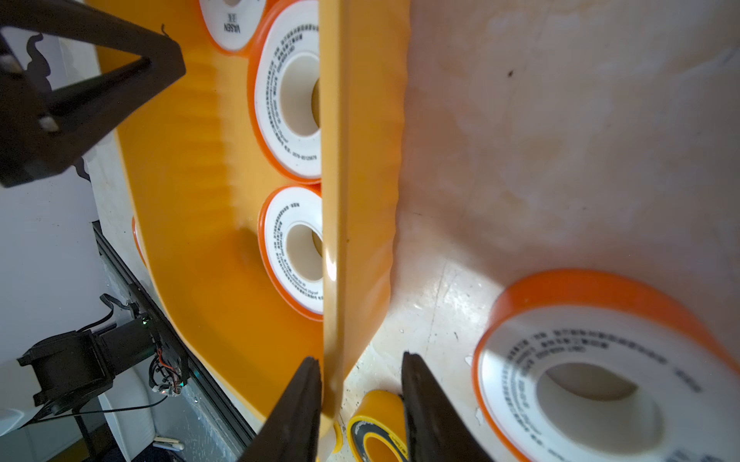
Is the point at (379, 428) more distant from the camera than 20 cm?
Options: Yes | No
No
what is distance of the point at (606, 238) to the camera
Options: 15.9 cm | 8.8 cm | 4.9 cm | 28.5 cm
8.8 cm
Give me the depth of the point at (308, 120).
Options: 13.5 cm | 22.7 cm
13.5 cm
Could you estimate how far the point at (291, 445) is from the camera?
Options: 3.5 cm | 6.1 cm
6.1 cm
